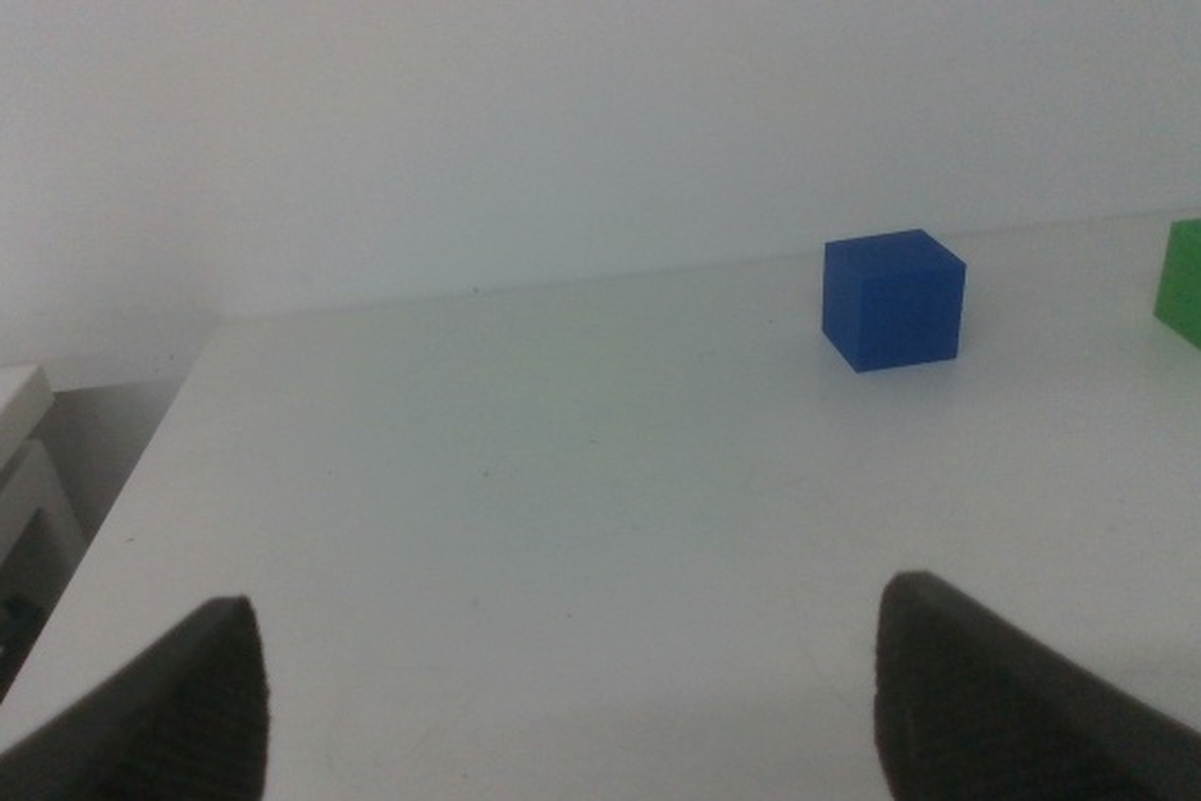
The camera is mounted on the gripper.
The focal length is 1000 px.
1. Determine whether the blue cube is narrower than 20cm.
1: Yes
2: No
1
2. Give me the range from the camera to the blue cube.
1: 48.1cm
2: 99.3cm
1
